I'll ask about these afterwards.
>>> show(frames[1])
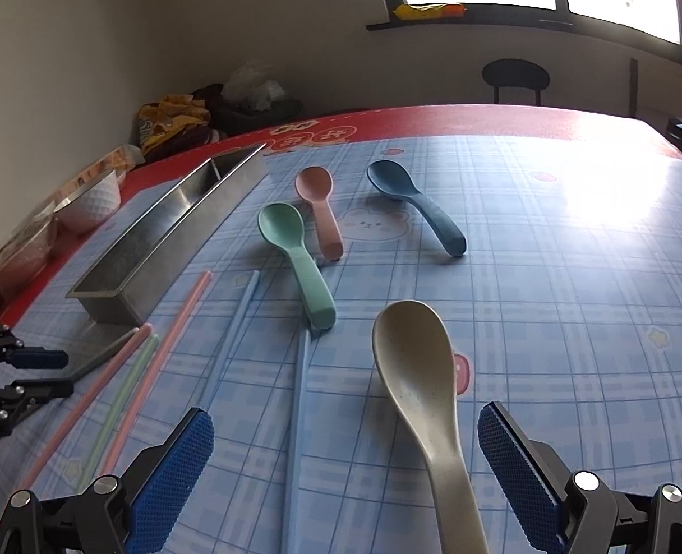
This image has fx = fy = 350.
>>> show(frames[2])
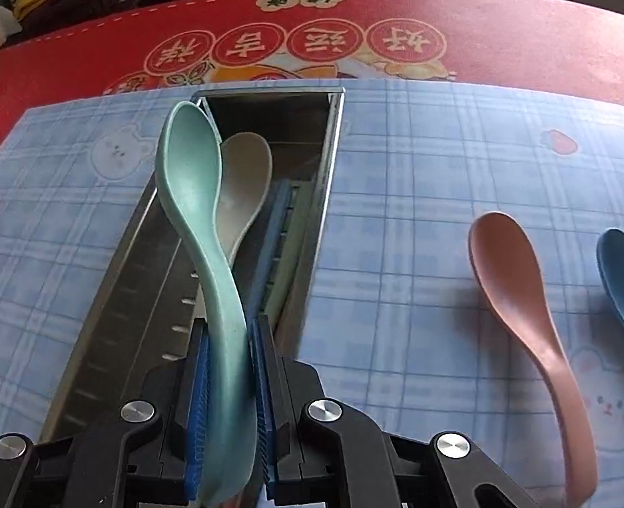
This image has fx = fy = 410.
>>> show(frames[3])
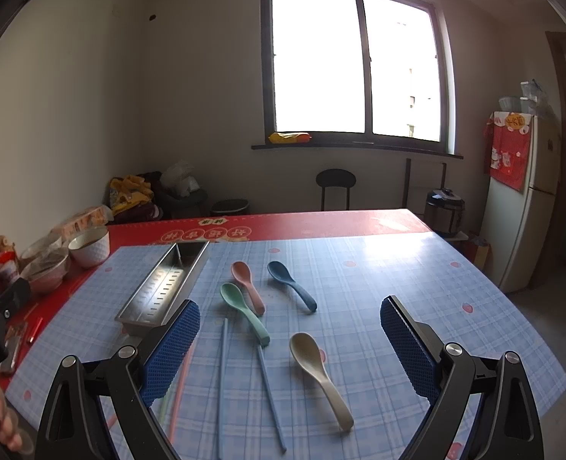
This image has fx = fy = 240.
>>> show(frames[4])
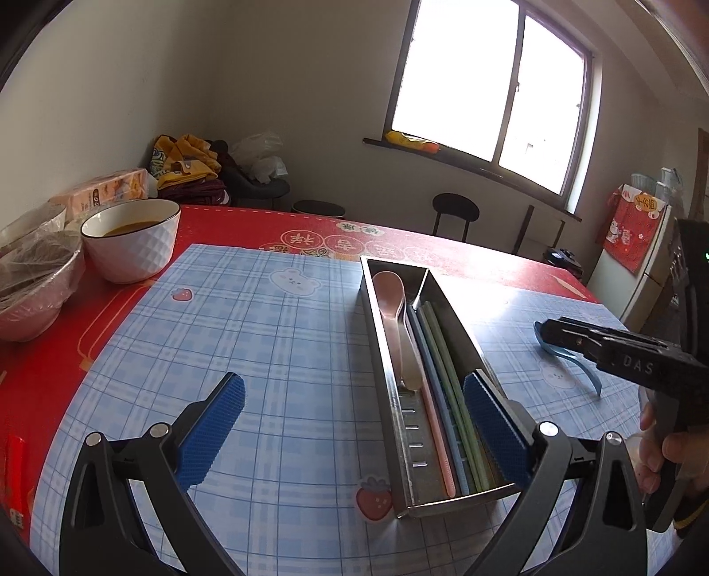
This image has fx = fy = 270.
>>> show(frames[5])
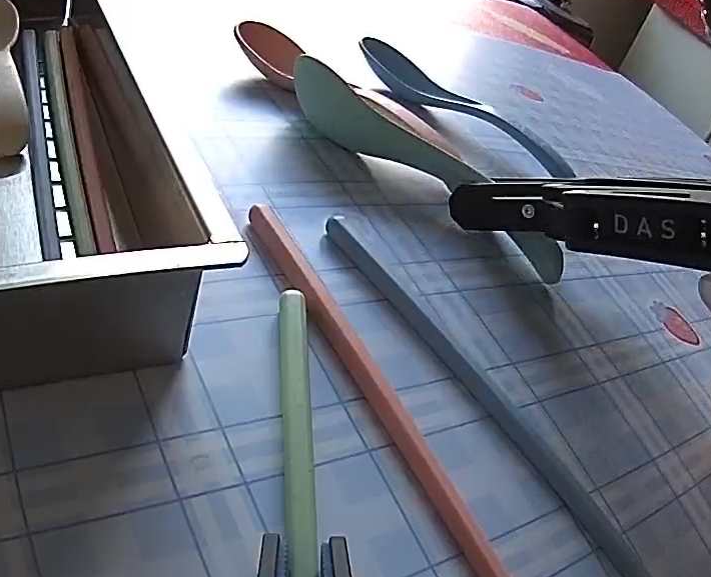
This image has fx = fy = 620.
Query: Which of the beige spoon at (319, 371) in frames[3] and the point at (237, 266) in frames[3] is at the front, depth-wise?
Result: The beige spoon at (319, 371) in frames[3].
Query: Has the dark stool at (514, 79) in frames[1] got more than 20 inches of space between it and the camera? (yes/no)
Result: Yes.
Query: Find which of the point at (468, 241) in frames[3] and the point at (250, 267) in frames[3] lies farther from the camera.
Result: The point at (468, 241) in frames[3].
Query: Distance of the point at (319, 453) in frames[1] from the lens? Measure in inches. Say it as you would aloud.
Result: Five inches.
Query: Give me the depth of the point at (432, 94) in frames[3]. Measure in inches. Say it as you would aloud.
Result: Fifty-three inches.
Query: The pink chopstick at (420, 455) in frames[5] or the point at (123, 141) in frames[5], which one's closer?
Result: The pink chopstick at (420, 455) in frames[5].
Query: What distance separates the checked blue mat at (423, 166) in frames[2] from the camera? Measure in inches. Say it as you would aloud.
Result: Ten inches.
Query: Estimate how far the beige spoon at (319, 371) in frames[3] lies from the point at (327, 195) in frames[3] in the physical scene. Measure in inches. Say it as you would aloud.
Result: Fifty-one inches.
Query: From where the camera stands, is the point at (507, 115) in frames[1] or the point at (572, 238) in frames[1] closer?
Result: The point at (572, 238) in frames[1].
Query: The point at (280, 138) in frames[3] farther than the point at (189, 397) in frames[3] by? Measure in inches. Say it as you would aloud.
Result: Forty-five inches.
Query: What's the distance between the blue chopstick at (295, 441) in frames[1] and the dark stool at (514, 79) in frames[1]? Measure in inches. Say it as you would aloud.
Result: Fifty-one inches.
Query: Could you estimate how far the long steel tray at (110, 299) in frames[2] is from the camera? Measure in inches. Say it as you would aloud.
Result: Seven inches.
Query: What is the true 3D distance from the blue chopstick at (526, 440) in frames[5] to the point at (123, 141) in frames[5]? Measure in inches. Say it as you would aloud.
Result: Six inches.
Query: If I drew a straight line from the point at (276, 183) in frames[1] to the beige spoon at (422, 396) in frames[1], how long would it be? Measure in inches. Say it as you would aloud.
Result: Thirteen inches.
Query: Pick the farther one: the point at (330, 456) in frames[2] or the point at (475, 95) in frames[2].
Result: The point at (475, 95) in frames[2].
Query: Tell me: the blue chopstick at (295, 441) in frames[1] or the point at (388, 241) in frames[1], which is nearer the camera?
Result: The blue chopstick at (295, 441) in frames[1].
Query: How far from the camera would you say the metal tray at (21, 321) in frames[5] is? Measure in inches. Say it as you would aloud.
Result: Five inches.
